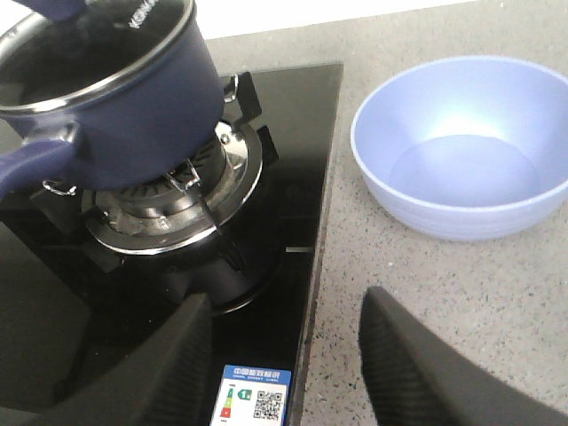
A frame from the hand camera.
### Sideways distance, fingertips to the bowl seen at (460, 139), in centimetres? Round it. Spell it out.
Right by fifteen centimetres.

### how far ahead of the gripper tips is the bowl along its axis
Answer in centimetres. Round it. Spell it out.
Twenty-six centimetres.

